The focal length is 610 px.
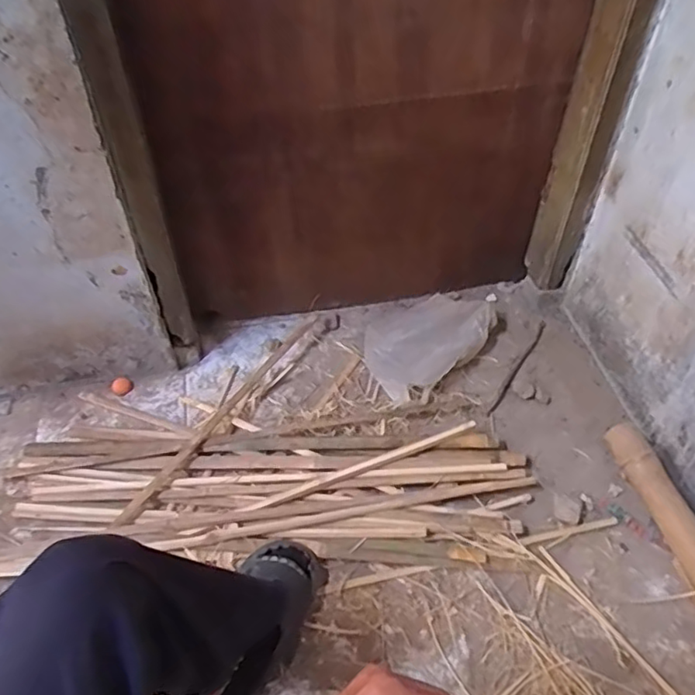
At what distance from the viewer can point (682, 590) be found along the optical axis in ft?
3.37

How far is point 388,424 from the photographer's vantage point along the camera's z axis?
1.25 m

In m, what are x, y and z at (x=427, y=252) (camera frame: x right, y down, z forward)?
(0.190, -0.227, 1.461)

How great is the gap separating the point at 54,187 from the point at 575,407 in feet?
3.63

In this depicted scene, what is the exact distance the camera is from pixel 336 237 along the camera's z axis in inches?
54.29

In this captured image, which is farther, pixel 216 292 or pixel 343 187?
pixel 216 292

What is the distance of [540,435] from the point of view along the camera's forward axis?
4.145 feet

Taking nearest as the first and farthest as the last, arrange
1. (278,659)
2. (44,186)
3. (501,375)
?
1. (278,659)
2. (44,186)
3. (501,375)

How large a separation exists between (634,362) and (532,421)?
23.6 cm

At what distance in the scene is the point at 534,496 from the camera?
1.16 metres

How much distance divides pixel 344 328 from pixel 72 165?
0.69 metres

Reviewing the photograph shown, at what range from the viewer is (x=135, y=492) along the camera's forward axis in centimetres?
116.9

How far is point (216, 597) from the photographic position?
705 mm

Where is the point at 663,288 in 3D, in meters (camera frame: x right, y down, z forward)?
(0.584, -0.108, 1.129)

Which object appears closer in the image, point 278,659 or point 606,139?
point 278,659

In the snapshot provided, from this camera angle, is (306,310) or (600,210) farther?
(306,310)

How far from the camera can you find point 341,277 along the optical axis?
1.46m

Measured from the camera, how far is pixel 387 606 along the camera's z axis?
3.384ft

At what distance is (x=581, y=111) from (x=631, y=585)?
86.6 centimetres

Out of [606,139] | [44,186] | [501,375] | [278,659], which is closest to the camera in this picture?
[278,659]

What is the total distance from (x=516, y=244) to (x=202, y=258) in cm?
75.2

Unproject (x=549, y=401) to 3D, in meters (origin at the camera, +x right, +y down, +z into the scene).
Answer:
(0.439, 0.117, 1.328)

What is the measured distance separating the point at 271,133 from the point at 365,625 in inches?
35.91
